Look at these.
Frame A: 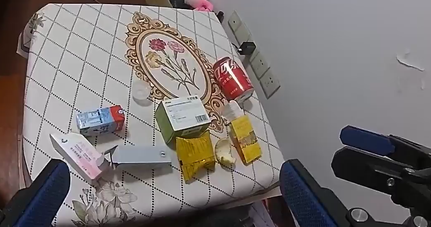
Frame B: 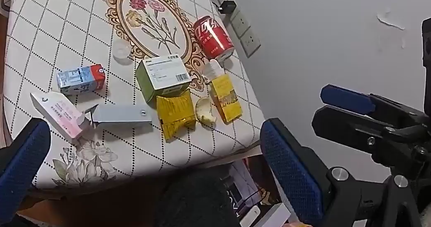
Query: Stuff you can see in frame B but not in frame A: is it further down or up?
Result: down
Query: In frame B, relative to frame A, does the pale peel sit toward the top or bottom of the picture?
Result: top
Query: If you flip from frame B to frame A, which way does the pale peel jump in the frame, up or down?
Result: down
